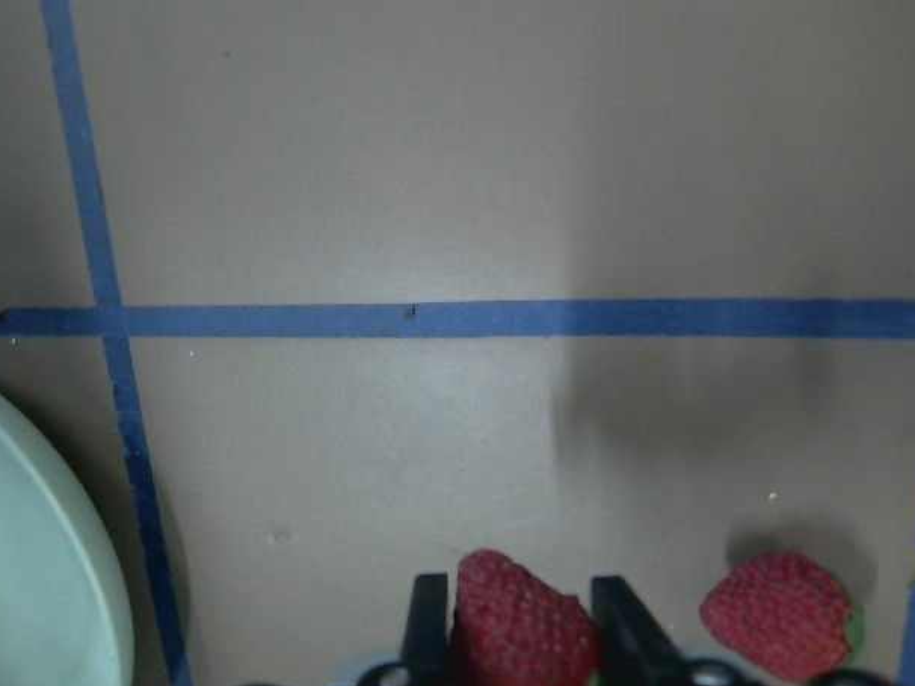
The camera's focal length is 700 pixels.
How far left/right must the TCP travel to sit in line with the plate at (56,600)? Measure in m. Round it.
left 0.16 metres
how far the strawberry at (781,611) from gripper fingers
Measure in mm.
63 millimetres
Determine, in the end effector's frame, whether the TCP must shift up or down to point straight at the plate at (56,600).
down
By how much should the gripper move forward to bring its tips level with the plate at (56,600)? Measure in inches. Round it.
3 inches
